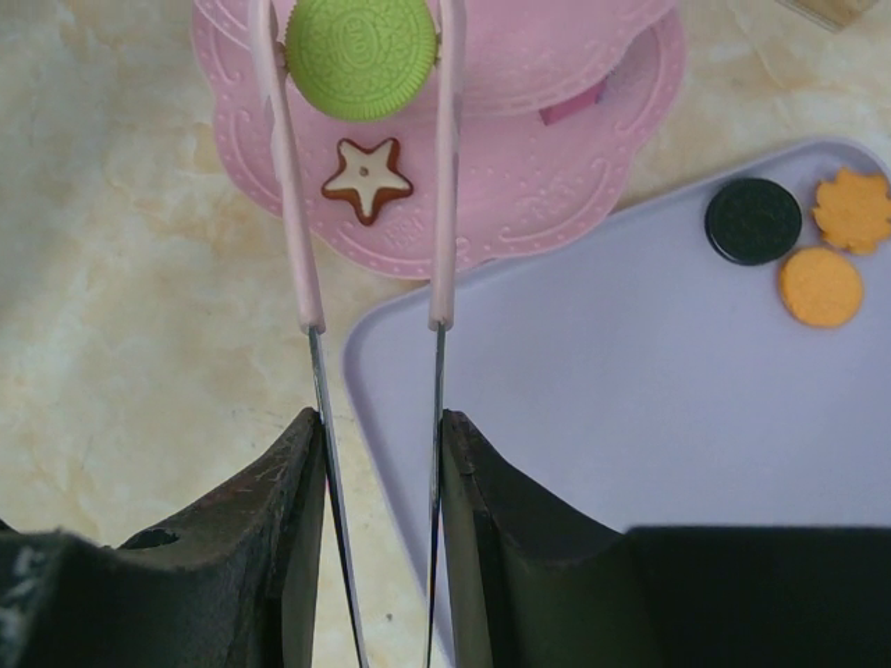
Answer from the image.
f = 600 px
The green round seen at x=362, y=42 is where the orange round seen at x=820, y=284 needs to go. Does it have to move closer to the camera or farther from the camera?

closer

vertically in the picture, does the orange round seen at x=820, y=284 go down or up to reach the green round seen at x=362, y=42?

up

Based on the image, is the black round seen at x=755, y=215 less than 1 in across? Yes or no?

no

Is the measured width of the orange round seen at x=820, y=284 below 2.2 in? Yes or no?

yes

